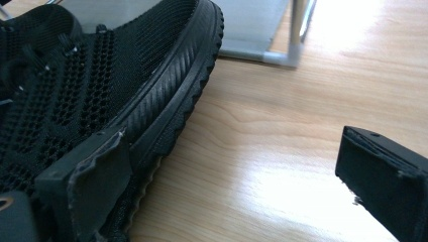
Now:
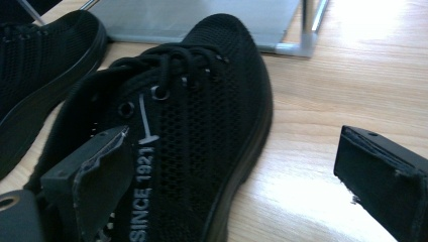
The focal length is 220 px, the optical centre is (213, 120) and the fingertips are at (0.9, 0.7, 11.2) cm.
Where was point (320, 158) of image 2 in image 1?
[308, 171]
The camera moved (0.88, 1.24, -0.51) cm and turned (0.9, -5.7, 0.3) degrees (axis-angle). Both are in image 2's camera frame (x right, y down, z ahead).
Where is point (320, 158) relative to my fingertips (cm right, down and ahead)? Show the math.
Same point in image 1: (308, 171)
Lens distortion: small
Corrected for the turn = (308, 171) rotated by (-0.9, 5.7, -0.3) degrees = (336, 177)
Shift in y = 177 - 158 = 19 px
Pixels from centre = 177 - 120 = 57 px
Depth = (focal length * move down - pixels from centre * move ahead) / shift = (220 * 1.24 - 57 * (-0.51)) / 19 = (272.8 - (-29.07)) / 19 = 301.87 / 19 = 15.9 cm
Right of the camera = (x - centre x) * depth / focal length = (320 - 213) * 15.9 / 220 = 7.7 cm
Down from the camera = (y - centre y) * depth / focal length = (158 - 120) * 15.9 / 220 = 2.7 cm
Offset = (right, down, depth) - fingertips = (7.7, 2.7, 15.9) - (0.9, 0.7, 11.2) = (6.8, 2.0, 4.7) cm
Between the fingers? no
